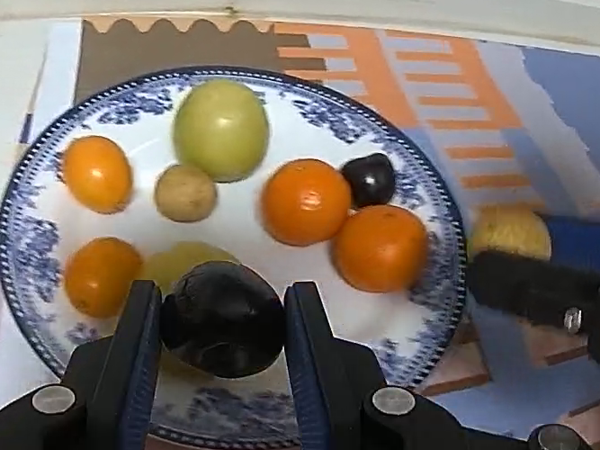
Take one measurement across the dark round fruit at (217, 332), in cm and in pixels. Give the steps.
Physical span ≈ 2.6 cm
Edges: (196, 369), (254, 271)
Span in pixels = √((254 - 196)² + (369 - 271)²) = 114 px
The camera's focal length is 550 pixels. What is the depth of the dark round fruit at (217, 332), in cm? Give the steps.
Distance = focal length · physical span / span in pixels = 550 · 2.6 / 114 = 12.5 cm
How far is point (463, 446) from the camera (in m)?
0.064
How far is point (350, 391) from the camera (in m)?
0.084
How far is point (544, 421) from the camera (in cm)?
19.0
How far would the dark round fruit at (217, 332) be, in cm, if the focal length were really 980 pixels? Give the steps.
Distance = focal length · physical span / span in pixels = 980 · 2.6 / 114 = 22.4 cm
